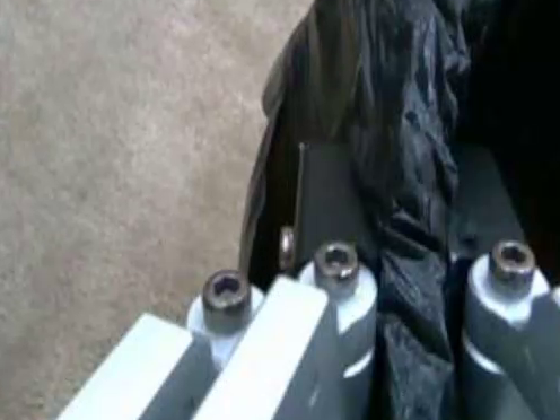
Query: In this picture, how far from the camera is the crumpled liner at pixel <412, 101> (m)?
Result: Maybe 0.101 m.
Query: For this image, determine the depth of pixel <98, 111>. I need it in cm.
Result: Roughly 48.7 cm from the viewpoint.
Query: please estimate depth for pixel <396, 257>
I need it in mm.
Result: Around 96 mm.
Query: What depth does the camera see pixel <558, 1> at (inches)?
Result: Its depth is about 7.0 in.
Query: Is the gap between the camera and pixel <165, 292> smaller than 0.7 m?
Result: yes
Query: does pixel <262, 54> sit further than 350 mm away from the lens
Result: yes
